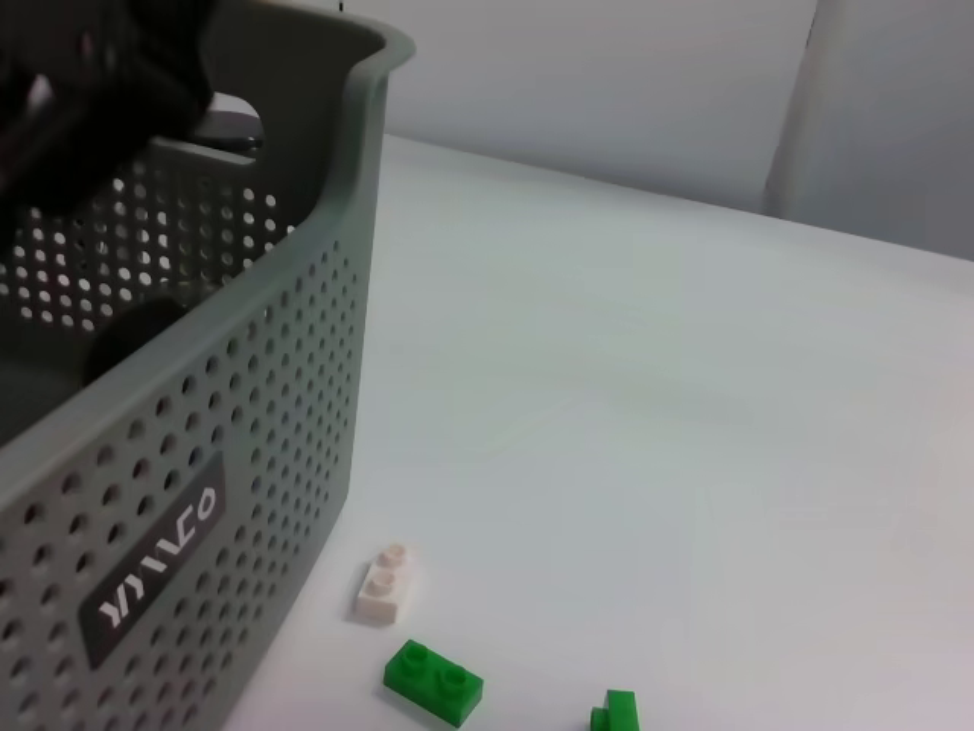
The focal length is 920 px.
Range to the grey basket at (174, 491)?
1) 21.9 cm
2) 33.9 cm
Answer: 1)
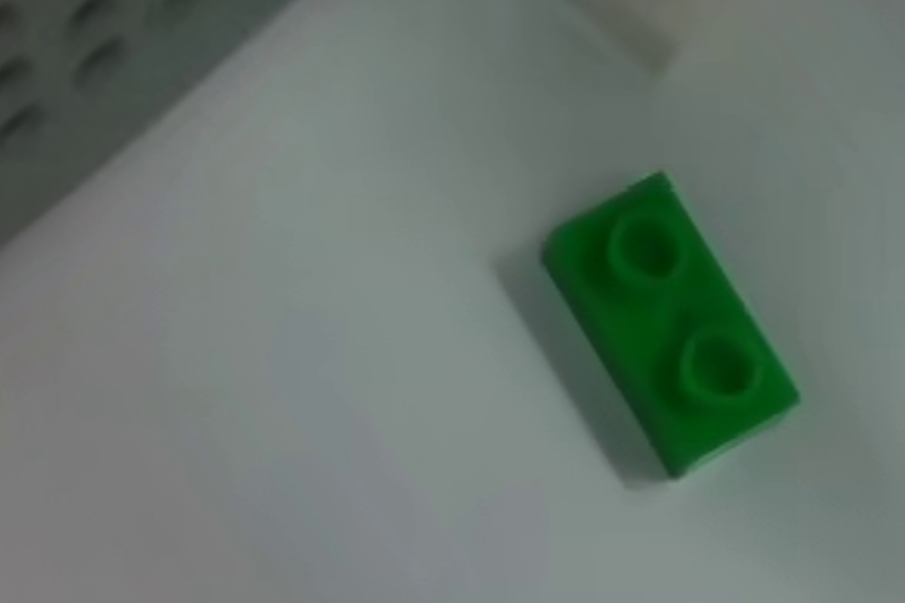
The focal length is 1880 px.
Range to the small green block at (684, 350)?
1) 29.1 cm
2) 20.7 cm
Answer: 2)
